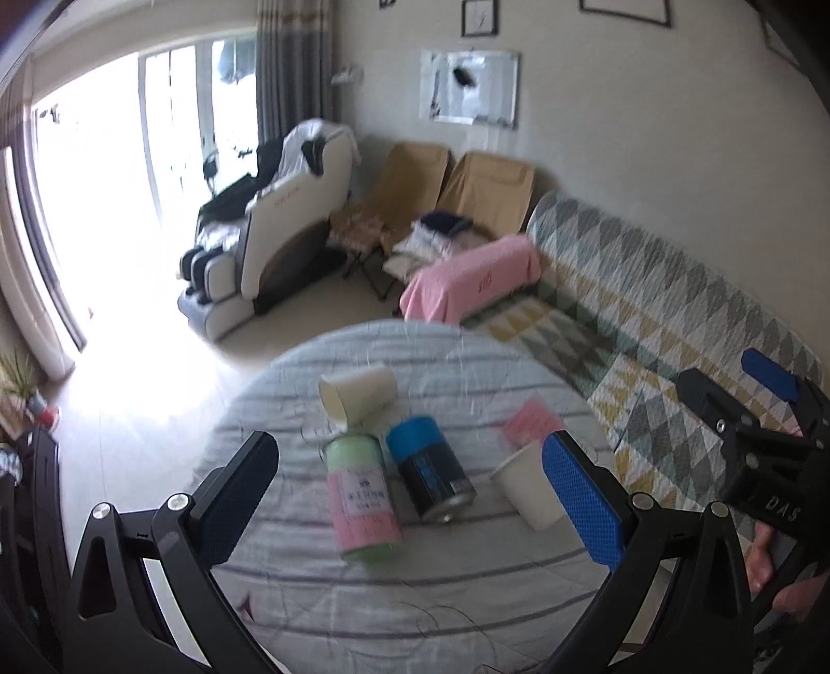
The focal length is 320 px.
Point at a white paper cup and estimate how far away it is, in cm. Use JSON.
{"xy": [350, 396], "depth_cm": 37.7}
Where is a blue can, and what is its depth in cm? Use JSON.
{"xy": [439, 488], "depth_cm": 29.0}
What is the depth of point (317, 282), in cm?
209.1
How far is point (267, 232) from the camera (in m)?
1.511
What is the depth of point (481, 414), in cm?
42.9
